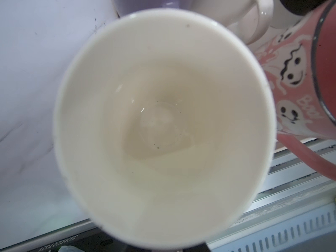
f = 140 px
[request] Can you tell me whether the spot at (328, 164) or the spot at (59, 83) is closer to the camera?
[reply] the spot at (328, 164)
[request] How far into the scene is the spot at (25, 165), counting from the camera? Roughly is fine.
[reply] 17 cm
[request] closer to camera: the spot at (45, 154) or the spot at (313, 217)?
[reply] the spot at (45, 154)
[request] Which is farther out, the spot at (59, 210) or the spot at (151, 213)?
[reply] the spot at (59, 210)
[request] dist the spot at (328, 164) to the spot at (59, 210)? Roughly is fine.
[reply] 29 cm
